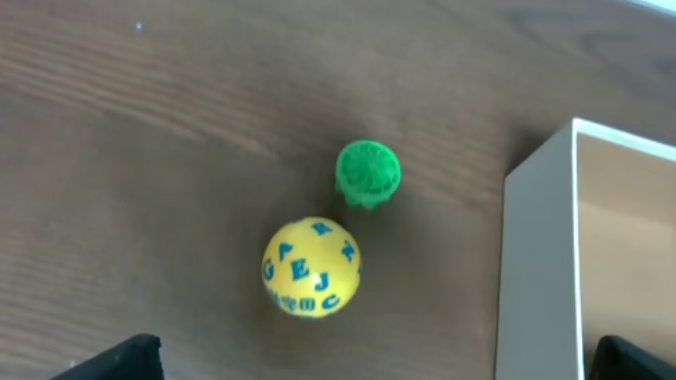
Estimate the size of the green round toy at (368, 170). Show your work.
Real size ≈ 5.4 cm
Endpoints: (368, 141), (368, 208)
Size in the image = 208 − 141 = 67 px
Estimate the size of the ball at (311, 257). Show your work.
Real size ≈ 6.2 cm
Endpoints: (311, 218), (311, 317)
Size in the image = 317 − 218 = 99 px
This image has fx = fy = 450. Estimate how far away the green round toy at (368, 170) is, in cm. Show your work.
Depth = focal length × real size ÷ size in the image = 450 × 5.4 ÷ 67 = 36.3 cm
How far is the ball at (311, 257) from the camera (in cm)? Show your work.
Depth = focal length × real size ÷ size in the image = 450 × 6.2 ÷ 99 = 28.2 cm
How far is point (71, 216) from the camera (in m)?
0.31
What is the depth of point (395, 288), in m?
0.34
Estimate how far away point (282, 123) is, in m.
0.38
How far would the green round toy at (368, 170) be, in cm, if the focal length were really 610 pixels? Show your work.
Depth = focal length × real size ÷ size in the image = 610 × 5.4 ÷ 67 = 49.2 cm
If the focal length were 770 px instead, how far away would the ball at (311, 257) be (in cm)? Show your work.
Depth = focal length × real size ÷ size in the image = 770 × 6.2 ÷ 99 = 48.2 cm
